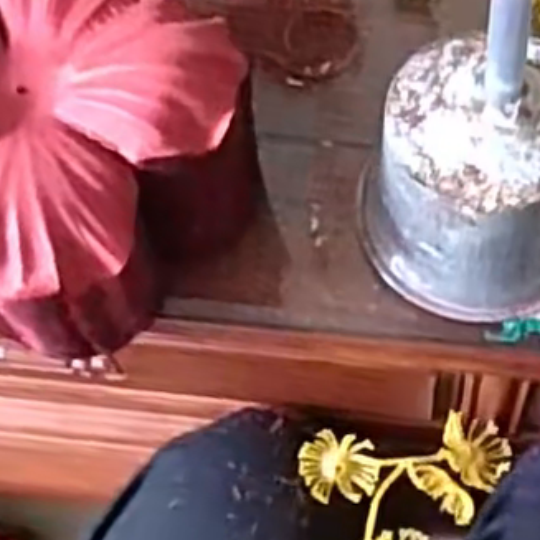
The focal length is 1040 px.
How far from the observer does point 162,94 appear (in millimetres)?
320

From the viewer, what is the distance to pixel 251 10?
1.396ft

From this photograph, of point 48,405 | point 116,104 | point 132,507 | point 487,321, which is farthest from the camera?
point 48,405

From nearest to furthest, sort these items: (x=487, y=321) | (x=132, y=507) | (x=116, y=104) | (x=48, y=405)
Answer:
(x=116, y=104)
(x=487, y=321)
(x=132, y=507)
(x=48, y=405)

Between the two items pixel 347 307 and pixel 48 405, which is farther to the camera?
pixel 48 405

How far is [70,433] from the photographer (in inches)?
23.06

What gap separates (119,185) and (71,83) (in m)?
0.040

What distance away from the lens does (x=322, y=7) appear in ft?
1.414

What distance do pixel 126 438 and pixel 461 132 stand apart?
1.141 feet

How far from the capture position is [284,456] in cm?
47.9

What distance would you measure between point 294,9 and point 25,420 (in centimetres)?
28.6

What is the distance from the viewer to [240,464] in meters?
0.473

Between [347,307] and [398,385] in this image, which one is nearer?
[347,307]

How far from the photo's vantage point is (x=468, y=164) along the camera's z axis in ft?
1.047

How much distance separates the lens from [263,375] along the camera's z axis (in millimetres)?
512

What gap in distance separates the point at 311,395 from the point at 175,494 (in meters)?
0.082

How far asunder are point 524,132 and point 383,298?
0.088 meters

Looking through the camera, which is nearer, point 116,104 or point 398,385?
point 116,104

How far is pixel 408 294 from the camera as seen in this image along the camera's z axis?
37.0 cm

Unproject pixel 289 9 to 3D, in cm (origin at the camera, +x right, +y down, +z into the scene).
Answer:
(0.8, -10.9, 43.0)

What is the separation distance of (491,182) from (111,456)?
0.364m

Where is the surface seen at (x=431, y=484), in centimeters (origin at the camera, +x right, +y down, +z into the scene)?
(7.1, 9.4, 46.3)

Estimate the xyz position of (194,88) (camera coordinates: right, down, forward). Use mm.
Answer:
(-23, -56, 320)
